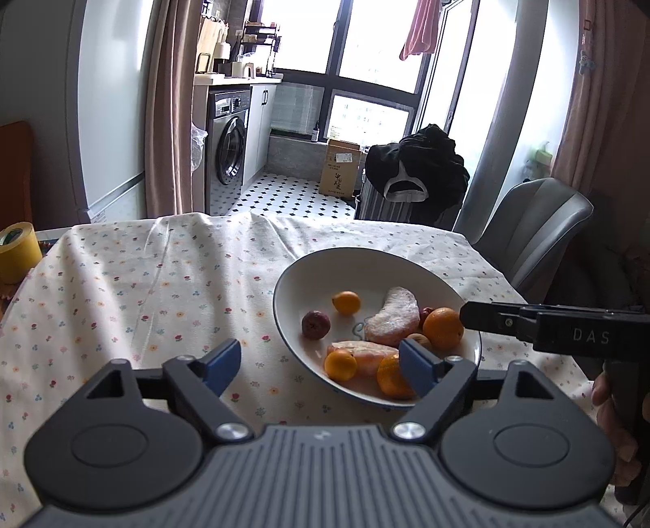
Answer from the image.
Query: Getting the small orange fruit located at <443, 329> to the white bowl located at <308, 284> means moving it which way on screen, right or left?
Result: Left
Query: is the dark red fruit located at <317, 325> less than 1.7 inches across
Result: Yes
Query: To move the dark red fruit located at <317, 325> onto the spot where the small orange fruit located at <443, 329> is, which way and how far in camera left/right, up/down and forward/back?
Result: 4.7 inches right, 0.3 inches down and 0.0 inches back
